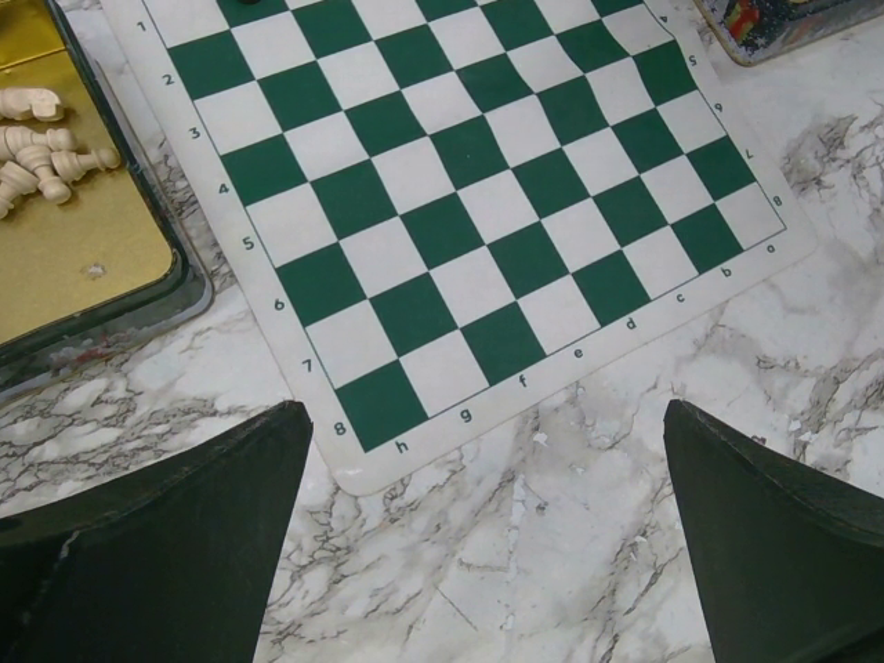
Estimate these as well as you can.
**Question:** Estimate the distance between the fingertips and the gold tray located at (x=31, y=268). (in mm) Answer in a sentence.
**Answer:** The gold tray is located 284 millimeters from the end effector's fingertips.

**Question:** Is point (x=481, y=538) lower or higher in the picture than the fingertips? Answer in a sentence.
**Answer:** In the picture, point (x=481, y=538) appears lower than the fingertips.

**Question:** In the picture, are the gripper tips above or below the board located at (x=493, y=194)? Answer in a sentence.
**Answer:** The gripper tips appear below the board located at (x=493, y=194) in the picture.

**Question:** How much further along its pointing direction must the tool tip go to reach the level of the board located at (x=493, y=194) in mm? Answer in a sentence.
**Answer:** In the pointing direction, the distance still to close between the jaws and the board is 214 millimeters.

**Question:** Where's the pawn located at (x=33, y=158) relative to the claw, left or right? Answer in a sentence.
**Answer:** To reach the pawn located at (x=33, y=158), the hand has to go left.

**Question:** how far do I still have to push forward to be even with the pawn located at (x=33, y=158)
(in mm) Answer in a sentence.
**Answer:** The remaining forward travel before the fingers are even with the pawn located at (x=33, y=158) is 180 millimeters.

